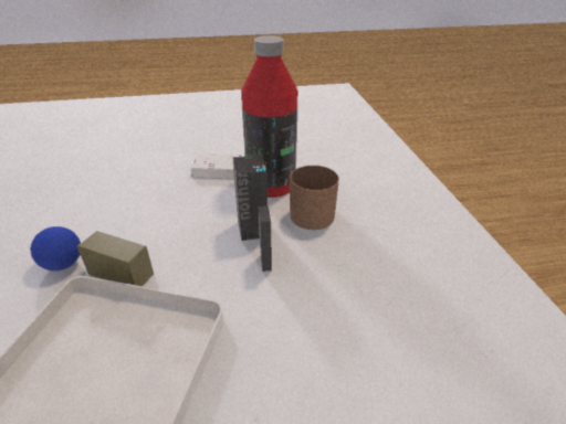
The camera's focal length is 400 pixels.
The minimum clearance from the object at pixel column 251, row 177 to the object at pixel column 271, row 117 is 4.3 cm.
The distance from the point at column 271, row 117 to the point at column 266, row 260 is 15.4 cm.
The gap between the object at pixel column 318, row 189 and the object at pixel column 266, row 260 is 5.4 cm.
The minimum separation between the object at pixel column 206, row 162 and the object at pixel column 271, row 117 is 1.4 cm.
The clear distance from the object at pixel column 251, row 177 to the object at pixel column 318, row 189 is 3.0 cm.
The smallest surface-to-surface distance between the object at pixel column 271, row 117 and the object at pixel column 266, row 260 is 10.2 cm.
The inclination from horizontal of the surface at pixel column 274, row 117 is 90 degrees.
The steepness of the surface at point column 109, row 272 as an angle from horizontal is 90 degrees.
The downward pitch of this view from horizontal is 37 degrees.
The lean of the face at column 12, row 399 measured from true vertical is 90 degrees.
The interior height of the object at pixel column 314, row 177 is 4.8 cm.
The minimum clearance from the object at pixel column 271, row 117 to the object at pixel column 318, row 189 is 2.6 cm.
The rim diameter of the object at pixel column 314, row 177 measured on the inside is 5.1 cm.
